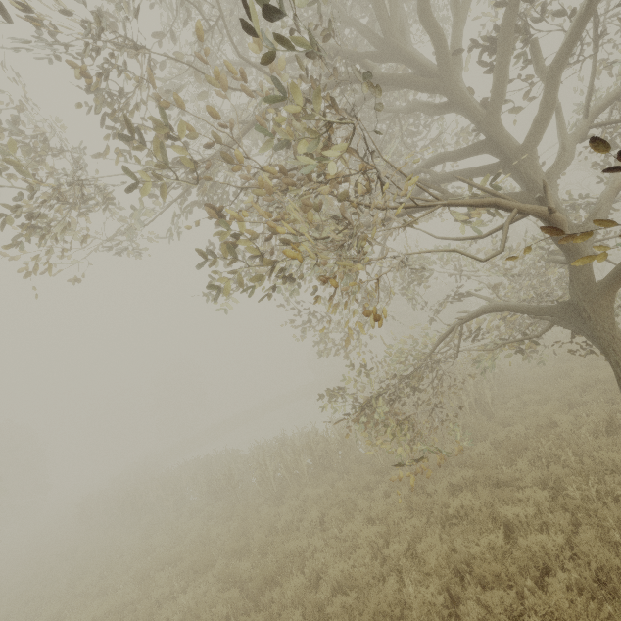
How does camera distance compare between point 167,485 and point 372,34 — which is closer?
point 372,34

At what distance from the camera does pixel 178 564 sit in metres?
9.99

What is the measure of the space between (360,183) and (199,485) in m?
16.4

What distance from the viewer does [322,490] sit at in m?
10.4

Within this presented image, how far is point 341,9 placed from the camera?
265 inches

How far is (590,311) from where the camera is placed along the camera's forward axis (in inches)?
203

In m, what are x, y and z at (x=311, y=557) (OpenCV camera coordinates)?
(0.03, 5.90, 7.45)

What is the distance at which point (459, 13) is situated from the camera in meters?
5.76

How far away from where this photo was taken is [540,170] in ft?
18.0

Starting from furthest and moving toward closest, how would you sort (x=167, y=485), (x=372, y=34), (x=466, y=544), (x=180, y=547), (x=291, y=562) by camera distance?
(x=167, y=485), (x=180, y=547), (x=291, y=562), (x=372, y=34), (x=466, y=544)

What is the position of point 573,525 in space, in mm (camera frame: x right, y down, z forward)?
(4706, 3854, 5588)

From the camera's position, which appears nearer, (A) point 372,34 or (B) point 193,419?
(A) point 372,34

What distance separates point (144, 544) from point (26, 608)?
4.43 metres

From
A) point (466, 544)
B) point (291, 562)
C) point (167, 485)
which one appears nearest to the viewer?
point (466, 544)

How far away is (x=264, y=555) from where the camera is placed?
8821 mm

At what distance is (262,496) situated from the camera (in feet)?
41.5

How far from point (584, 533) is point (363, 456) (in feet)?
26.8

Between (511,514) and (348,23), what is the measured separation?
10.6 metres

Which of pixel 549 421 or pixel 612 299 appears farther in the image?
pixel 549 421

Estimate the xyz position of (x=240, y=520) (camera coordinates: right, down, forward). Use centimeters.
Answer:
(-240, 719, 1069)

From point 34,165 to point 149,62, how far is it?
3.18 m

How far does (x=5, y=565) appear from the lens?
20.3 m
